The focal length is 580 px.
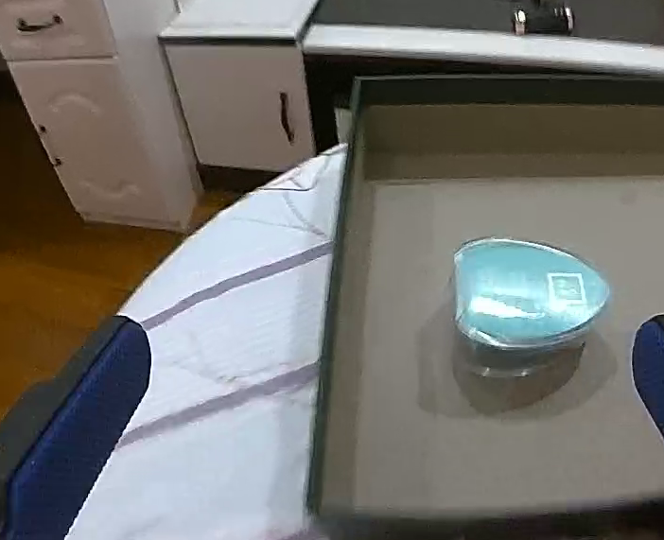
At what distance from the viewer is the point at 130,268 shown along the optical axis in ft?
4.139

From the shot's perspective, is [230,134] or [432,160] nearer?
[432,160]

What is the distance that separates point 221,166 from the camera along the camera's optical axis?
1329 mm

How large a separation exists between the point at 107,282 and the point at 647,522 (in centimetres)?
123.5

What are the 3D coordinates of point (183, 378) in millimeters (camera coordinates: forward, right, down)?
(261, -68, 52)

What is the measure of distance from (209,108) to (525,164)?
0.987m

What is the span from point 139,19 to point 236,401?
965mm

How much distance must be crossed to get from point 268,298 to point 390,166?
0.360 ft

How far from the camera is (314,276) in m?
0.294

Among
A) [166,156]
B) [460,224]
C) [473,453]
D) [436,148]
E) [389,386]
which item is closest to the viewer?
[473,453]

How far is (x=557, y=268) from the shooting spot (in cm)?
23.9

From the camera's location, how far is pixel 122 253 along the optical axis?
1.293 meters

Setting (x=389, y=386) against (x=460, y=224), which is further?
(x=460, y=224)

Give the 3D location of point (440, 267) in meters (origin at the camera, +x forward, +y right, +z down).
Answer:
(0.290, 0.054, -0.001)

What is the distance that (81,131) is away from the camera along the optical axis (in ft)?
3.667

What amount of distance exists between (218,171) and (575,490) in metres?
1.234

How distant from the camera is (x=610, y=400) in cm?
23.1

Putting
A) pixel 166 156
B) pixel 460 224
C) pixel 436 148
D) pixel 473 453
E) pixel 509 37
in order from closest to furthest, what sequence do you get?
1. pixel 473 453
2. pixel 460 224
3. pixel 436 148
4. pixel 509 37
5. pixel 166 156

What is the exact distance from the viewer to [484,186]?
31.9 cm

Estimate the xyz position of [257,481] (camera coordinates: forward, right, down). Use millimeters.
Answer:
(228, -31, 88)

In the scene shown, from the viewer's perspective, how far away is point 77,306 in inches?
47.38

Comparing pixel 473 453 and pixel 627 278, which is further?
pixel 627 278

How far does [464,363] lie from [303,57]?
0.920 meters
